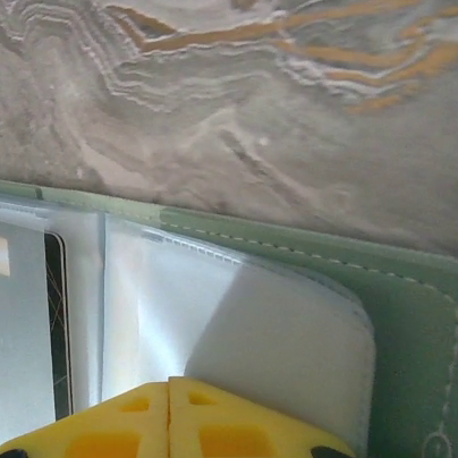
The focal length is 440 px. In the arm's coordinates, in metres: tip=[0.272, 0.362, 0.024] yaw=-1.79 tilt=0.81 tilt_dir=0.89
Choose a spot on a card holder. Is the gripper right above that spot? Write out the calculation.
Card holder: pixel (413, 303)
Spot straight below the gripper: (192, 389)
Gap right in the picture ~ 0.044 m
Gap up in the picture ~ 0.028 m
Picture right, in the arm's axes = (cos(yaw), sin(yaw)) = (cos(-1.79), sin(-1.79)) = (-0.217, -0.976)
Picture up, in the arm's axes = (-sin(yaw), cos(yaw)) = (0.976, -0.217)
Move = gap right * picture right + gap up * picture up = 0.044 * (-0.217, -0.976) + 0.028 * (0.976, -0.217) = (0.018, -0.049) m
New position = tip + move = (0.272, 0.362) + (0.018, -0.049) = (0.290, 0.313) m
Distance to move = sqrt(0.018**2 + (-0.049)**2) = 0.052 m
Lined up (within 0.02 m)? 0.052 >= 0.02, so no
